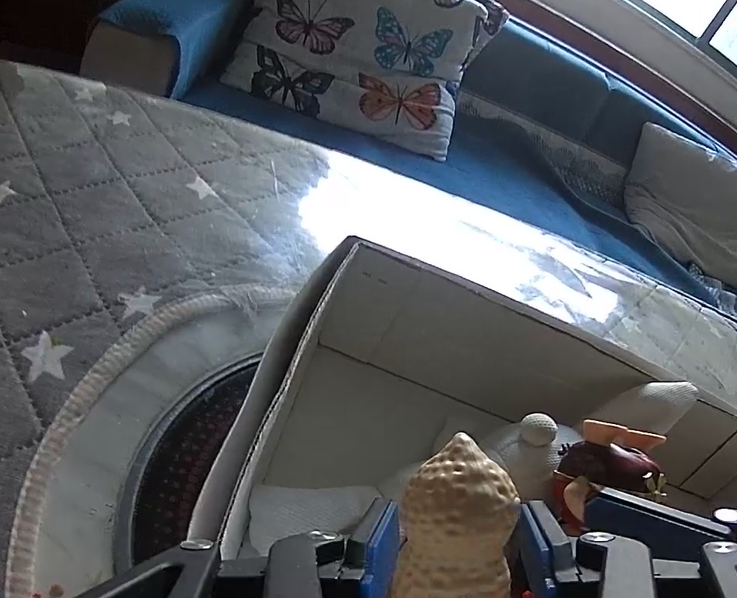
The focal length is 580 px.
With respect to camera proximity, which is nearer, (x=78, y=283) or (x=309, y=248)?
(x=78, y=283)

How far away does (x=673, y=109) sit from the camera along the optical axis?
6.527 feet

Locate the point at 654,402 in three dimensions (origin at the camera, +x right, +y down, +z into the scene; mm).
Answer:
(140, 49, 255)

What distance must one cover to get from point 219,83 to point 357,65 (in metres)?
0.343

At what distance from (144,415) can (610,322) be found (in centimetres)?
36.8

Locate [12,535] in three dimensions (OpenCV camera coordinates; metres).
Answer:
(-0.133, 0.078, 0.166)

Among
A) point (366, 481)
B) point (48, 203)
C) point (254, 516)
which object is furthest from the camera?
point (48, 203)

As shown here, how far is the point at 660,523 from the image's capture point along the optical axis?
0.478ft

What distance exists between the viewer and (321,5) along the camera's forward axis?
1334mm

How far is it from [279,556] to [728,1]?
3054 millimetres

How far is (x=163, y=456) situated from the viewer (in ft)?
0.720

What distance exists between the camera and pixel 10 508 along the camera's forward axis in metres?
0.173

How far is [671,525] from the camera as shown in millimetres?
144

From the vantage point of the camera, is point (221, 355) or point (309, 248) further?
point (309, 248)

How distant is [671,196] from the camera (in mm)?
1717

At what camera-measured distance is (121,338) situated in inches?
9.95

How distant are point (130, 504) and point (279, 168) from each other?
0.944ft

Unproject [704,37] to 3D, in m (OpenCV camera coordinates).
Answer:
(1.536, -1.341, 2.225)

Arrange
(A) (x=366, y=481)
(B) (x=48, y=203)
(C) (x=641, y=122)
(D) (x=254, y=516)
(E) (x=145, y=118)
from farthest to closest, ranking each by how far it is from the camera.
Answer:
1. (C) (x=641, y=122)
2. (E) (x=145, y=118)
3. (B) (x=48, y=203)
4. (A) (x=366, y=481)
5. (D) (x=254, y=516)

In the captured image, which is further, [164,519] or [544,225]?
[544,225]

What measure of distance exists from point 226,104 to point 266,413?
3.907 ft

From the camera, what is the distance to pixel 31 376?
218 millimetres

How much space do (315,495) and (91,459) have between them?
0.093m
